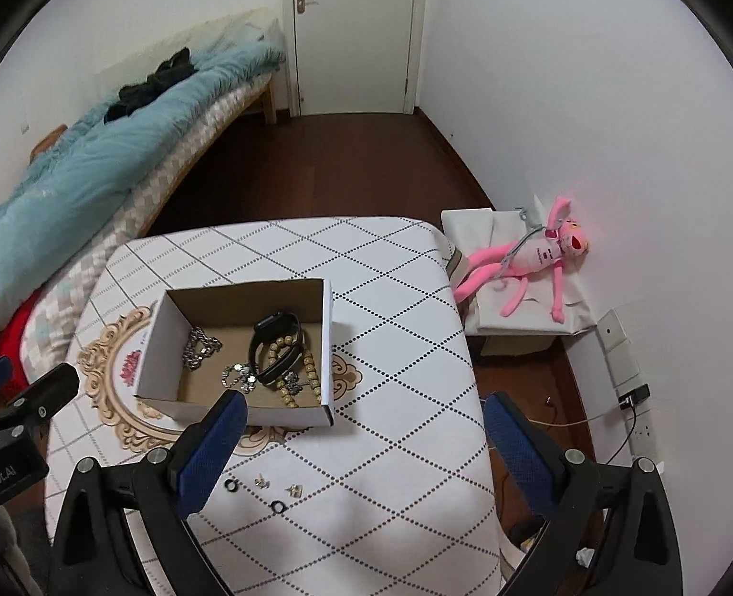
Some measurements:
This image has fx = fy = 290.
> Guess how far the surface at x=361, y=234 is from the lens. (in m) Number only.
0.406
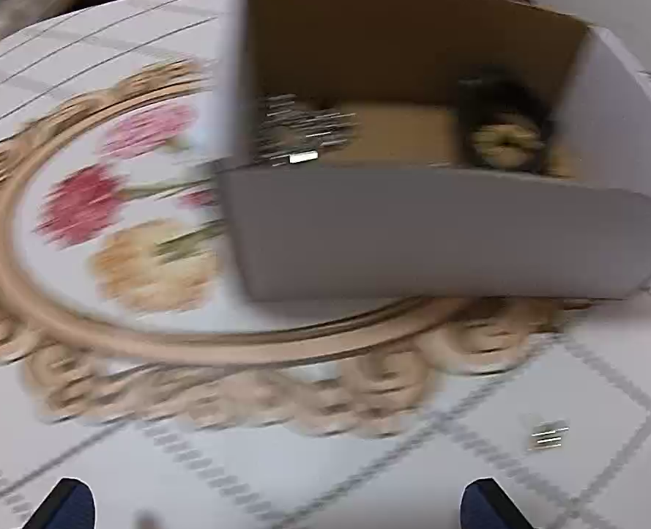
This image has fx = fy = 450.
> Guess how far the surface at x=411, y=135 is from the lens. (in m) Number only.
0.211
